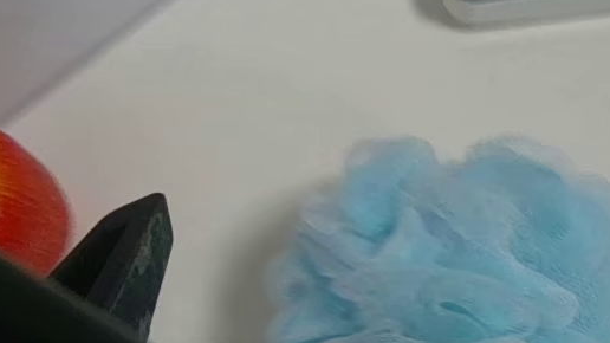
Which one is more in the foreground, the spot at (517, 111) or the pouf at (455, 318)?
The pouf at (455, 318).
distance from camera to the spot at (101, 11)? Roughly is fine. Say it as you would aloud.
Fifteen inches.
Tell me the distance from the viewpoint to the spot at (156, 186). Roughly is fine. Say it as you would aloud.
Fifteen inches.
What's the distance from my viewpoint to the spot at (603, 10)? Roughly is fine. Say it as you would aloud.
Fourteen inches.
